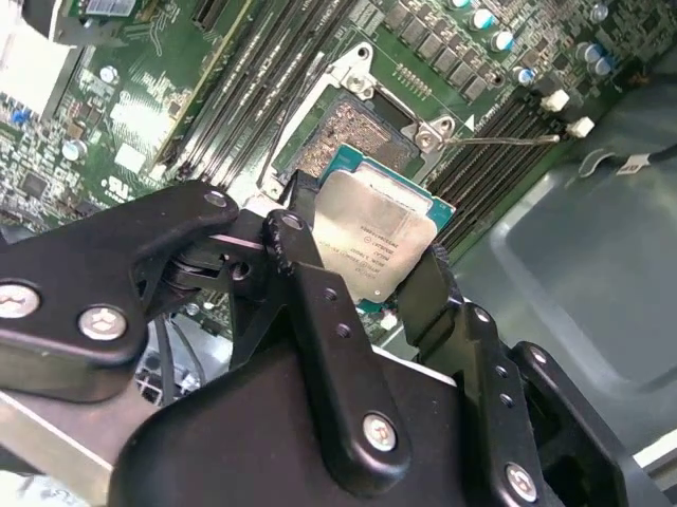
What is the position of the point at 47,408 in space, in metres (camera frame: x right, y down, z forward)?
(-0.040, 0.022, 0.057)

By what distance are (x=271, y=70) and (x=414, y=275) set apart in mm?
125

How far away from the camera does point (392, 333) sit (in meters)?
0.276

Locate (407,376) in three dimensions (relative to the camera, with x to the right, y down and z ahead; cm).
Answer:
(1.5, 2.7, 8.9)

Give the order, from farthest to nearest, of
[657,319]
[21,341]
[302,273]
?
[657,319] → [302,273] → [21,341]

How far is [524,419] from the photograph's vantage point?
0.084 meters

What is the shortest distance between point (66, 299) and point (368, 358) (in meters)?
0.050

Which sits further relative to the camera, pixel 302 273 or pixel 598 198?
pixel 598 198

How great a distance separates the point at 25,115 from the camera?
21.0 cm

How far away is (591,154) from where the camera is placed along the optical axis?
21.1cm

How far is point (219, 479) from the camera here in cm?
5.4

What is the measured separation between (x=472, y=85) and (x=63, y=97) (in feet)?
0.669

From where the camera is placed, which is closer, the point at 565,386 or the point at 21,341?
the point at 21,341

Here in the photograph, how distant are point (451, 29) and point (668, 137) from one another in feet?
0.352

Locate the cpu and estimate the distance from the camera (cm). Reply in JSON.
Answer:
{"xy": [372, 235], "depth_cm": 14.7}

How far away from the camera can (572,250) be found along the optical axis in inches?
7.67

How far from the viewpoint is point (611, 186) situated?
7.70 inches

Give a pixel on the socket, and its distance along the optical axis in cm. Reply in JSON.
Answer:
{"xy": [354, 134], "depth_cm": 21.8}

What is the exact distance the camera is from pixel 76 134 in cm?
21.4
